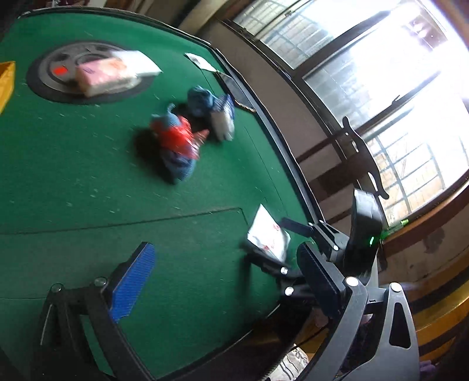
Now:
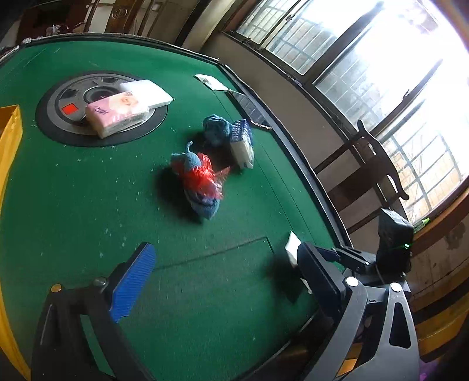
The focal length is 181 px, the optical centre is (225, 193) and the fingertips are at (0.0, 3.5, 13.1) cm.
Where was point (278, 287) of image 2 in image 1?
[249, 262]
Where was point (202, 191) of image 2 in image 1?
[178, 149]
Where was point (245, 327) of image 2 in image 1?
[214, 298]
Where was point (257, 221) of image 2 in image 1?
[232, 192]
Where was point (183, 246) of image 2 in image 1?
[153, 204]
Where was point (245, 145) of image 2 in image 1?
[226, 116]
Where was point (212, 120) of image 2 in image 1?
[196, 91]
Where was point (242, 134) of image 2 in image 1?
[224, 106]
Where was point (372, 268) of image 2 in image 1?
[342, 255]
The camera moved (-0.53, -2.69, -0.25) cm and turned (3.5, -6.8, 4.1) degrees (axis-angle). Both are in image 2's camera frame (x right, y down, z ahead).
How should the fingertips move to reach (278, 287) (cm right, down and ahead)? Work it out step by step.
In image 1: (249, 262)
Lens distortion: too large to triangulate
Estimated depth ≈ 19.6 cm
Right of the camera ≈ 6.6 cm
Down from the camera ≈ 11.8 cm
Offset = (right, down, depth) − fingertips = (6.6, 11.8, 19.6) − (0.0, 3.5, 13.1) = (6.6, 8.3, 6.5) cm
Would the fingertips close on that exact spot? no
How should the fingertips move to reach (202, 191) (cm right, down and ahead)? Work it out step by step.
In image 1: (178, 149)
Lens distortion: small
Corrected for the turn = (178, 149) rotated by (-3.5, 6.8, -4.1) degrees = (198, 164)
Parallax in y = 164 − 191 = -27 px
Pixels from centre = 164 − 193 = -29 px
Depth = (focal length × move down − pixels from centre × move ahead) / parallax = (181 × (-2.69) − (-29) × (-0.25)) / (-27) = (-486.89 − 7.25) / (-27) = -494.14 / (-27) = 18.3 cm
Right of the camera = (x − centre x) × depth / focal length = (202 − 225) × 18.3 / 181 = -2.3 cm
Down from the camera = (y − centre y) × depth / focal length = (191 − 193) × 18.3 / 181 = -0.2 cm
Offset = (right, down, depth) − fingertips = (-2.3, -0.2, 18.3) − (0.0, 3.5, 13.1) = (-2.3, -3.7, 5.2) cm
Would the fingertips close on that exact spot? no
